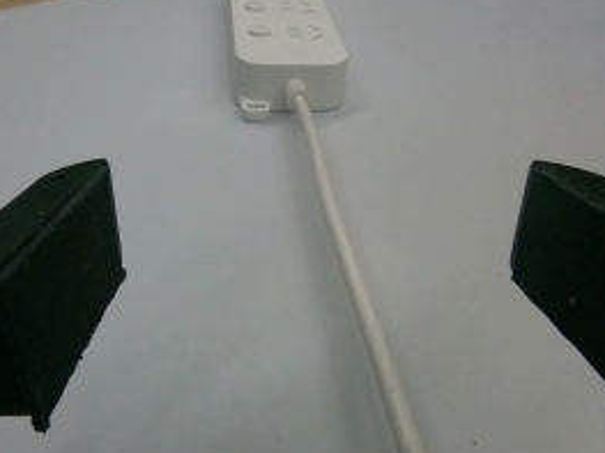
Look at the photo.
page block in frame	Nope
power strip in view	Yep
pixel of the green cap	Not found
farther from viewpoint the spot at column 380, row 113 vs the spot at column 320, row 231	The spot at column 380, row 113
